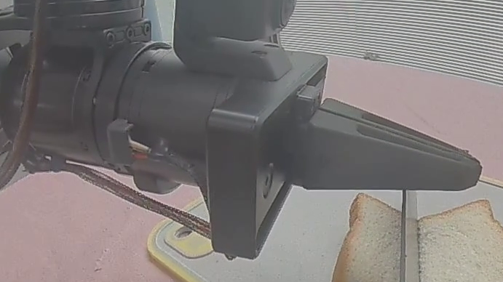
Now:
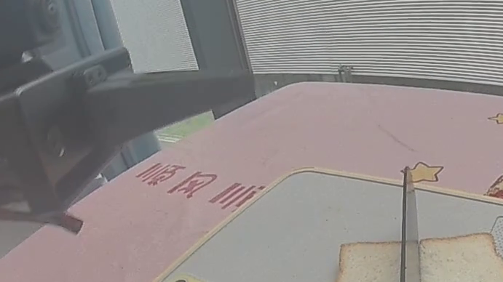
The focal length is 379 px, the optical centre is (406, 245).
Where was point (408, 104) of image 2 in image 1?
[437, 88]
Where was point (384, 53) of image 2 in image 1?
[416, 41]
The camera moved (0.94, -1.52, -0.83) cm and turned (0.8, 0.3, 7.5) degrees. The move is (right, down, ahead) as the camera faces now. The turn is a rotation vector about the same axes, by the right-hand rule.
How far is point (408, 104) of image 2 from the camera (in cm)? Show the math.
In image 1: (437, 88)
Lens distortion: too large to triangulate
Estimated depth ≈ 49.5 cm
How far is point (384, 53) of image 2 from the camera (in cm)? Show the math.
In image 1: (416, 41)
Lens distortion: too large to triangulate
Estimated depth ≈ 102.2 cm
